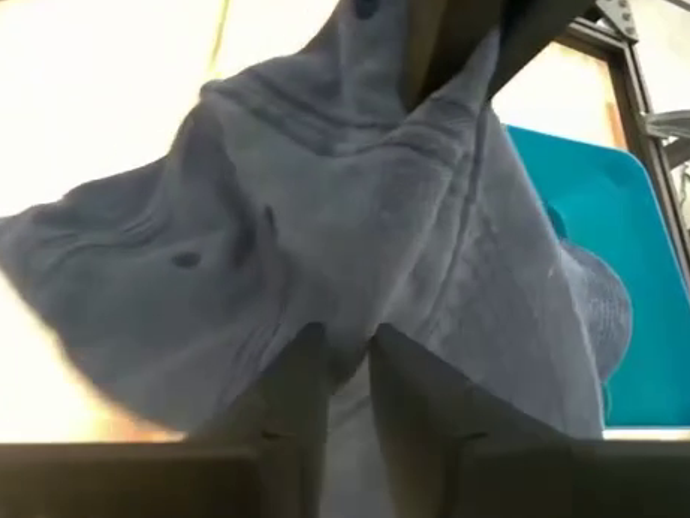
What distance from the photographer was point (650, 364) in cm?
32.7

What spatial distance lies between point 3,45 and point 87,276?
0.208 m

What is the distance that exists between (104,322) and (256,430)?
11.7 cm

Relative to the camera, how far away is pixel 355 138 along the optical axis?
5.08 inches

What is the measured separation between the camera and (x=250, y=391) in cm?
7.0

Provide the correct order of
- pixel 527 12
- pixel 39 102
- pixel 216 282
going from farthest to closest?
pixel 39 102 → pixel 216 282 → pixel 527 12

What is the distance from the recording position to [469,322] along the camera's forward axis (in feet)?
0.425

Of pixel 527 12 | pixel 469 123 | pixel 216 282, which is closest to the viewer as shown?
pixel 527 12

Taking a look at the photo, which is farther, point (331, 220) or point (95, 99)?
point (95, 99)

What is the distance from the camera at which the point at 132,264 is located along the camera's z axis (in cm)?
15.8

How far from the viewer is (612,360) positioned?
1.058 ft

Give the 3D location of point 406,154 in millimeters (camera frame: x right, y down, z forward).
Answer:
(15, -25, 121)

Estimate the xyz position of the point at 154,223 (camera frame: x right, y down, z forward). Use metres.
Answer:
(-0.068, -0.013, 0.168)

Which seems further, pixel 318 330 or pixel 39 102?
pixel 39 102

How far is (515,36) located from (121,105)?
259 millimetres

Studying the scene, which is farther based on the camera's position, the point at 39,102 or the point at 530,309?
the point at 39,102

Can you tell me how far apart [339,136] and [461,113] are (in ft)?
0.108

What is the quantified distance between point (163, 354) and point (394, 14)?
0.119m

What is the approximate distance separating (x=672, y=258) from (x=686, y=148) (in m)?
0.236

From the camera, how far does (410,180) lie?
11.9 cm

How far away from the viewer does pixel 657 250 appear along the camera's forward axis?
1.133 feet

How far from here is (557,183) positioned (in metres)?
0.395

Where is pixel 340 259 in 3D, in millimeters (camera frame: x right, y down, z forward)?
(-1, 0, 122)
